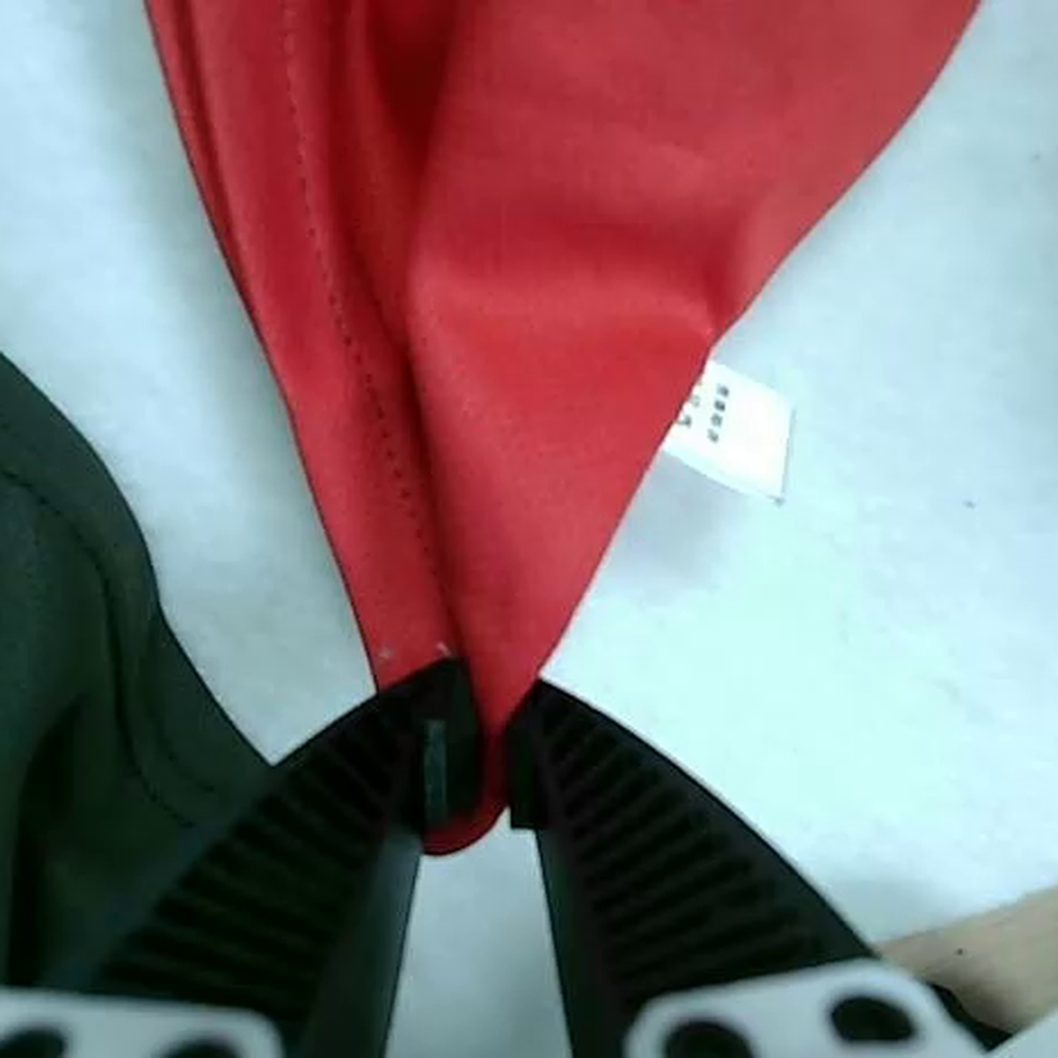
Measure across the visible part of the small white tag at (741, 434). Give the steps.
Real size ≈ 1.4 cm
Edges: (716, 482), (766, 388)
Size in pixels = sqrt((766 - 716)^2 + (482 - 388)^2) = 106 px
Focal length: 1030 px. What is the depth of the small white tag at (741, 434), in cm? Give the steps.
Distance = focal length * real size / size in pixels = 1030 * 1.4 / 106 = 13.6 cm
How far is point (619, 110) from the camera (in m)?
0.119
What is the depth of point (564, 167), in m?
0.120
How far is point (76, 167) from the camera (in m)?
0.133
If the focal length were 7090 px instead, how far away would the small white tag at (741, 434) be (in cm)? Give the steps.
Distance = focal length * real size / size in pixels = 7090 * 1.4 / 106 = 93.6 cm
